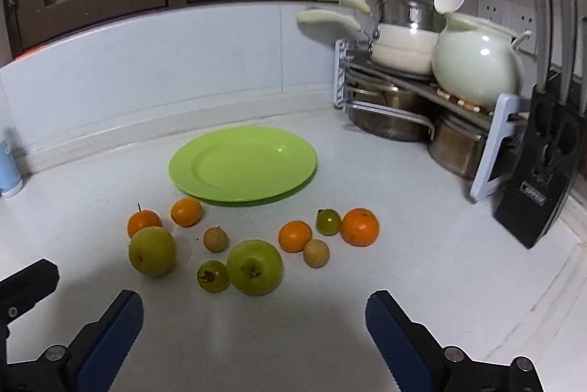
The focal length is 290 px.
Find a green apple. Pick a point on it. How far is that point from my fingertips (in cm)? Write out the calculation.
Where the fingertips would meet: at (257, 287), depth ≈ 12.9 cm
Green apple: at (254, 263), depth ≈ 24.0 cm
Forward = object depth − fingertip depth = 24.0 − 12.9 = 11.1 cm
Right of the fingertips ≈ -0.2 cm
Down from the fingertips ≈ 1.0 cm
Distance = √(forward² + right² + down²) = √(11.1² + (-0.2)² + 1.0²) = 11.1 cm
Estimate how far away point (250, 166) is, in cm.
43.4
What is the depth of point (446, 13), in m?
0.280
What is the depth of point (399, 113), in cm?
44.2
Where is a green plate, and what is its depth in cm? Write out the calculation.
Location: (241, 163)
Edge pixels: (169, 170), (316, 158)
Span in the image = √((316 − 169)² + (170 − 158)²) = 147 px
Real span ≈ 21.6 cm
Depth = focal length × real span ÷ span in the image = 290 × 21.6 ÷ 147 = 42.6 cm
